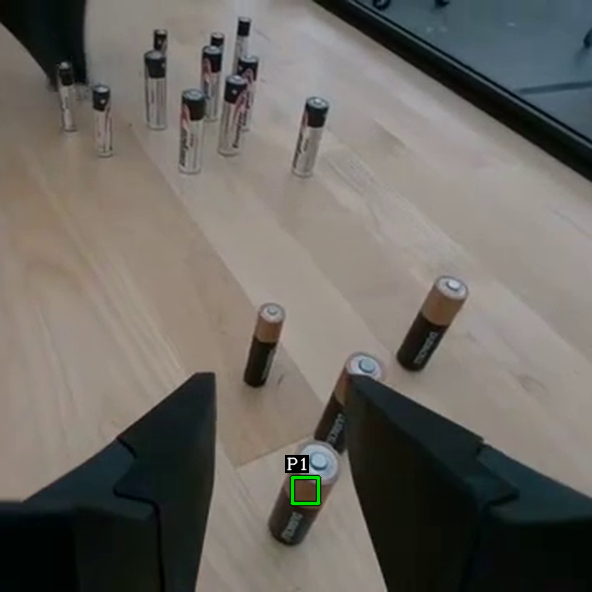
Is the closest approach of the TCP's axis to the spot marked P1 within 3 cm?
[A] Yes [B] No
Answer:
[B]
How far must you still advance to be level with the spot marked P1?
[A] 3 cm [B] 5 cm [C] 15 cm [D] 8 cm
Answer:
[A]
